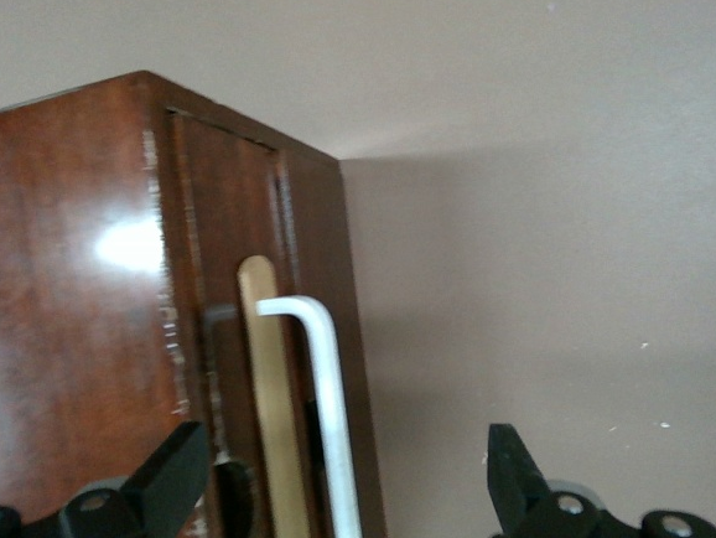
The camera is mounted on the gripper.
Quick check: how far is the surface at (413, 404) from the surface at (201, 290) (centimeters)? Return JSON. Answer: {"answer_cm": 22.5}
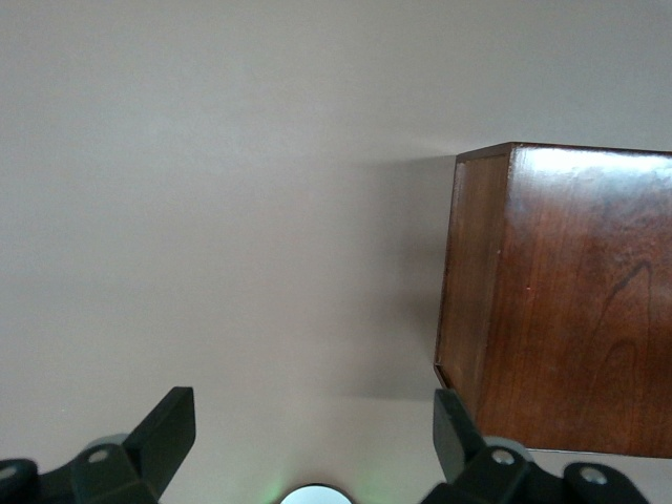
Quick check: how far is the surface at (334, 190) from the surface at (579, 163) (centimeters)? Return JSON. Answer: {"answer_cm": 33.2}
